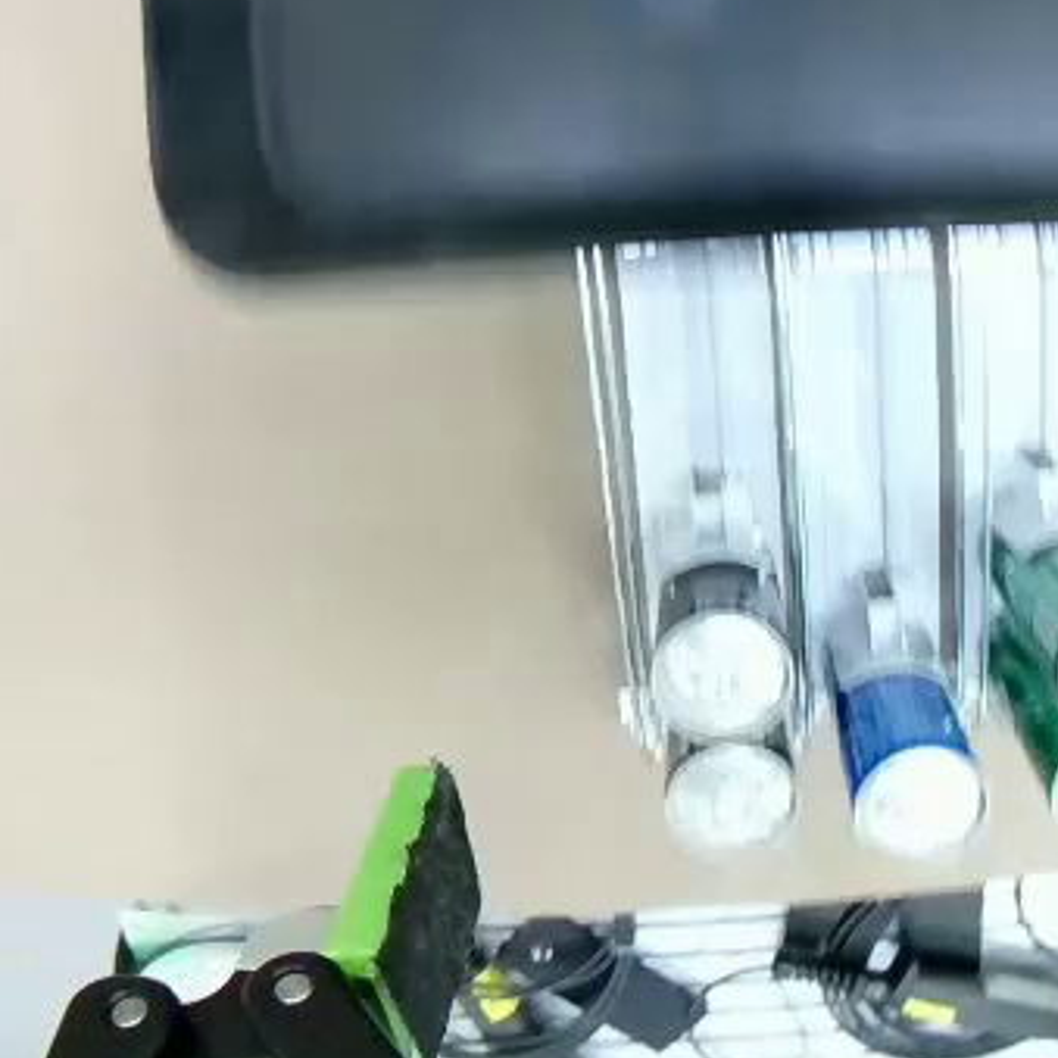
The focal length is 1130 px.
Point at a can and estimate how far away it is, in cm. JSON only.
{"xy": [728, 794], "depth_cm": 42.1}
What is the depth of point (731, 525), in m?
0.51
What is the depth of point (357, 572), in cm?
53.2
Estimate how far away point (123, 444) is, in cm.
51.4
